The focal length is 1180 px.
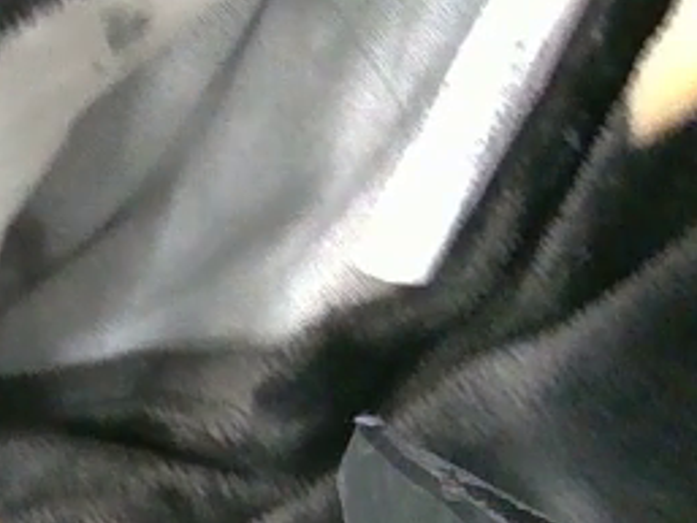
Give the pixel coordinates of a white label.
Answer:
(484, 120)

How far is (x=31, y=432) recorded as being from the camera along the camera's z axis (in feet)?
0.841

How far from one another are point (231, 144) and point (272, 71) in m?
0.019

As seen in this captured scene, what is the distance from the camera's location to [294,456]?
0.233m

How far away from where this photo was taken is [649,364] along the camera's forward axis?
6.98 inches

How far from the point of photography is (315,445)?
0.232 metres

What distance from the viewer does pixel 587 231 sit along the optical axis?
198 millimetres

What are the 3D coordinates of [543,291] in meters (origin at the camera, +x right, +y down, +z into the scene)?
(0.029, 0.005, 0.202)

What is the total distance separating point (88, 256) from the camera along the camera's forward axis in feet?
0.947

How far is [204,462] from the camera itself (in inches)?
9.39

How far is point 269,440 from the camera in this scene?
23.6 centimetres

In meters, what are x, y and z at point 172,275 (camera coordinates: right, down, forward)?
(-0.041, 0.003, 0.277)
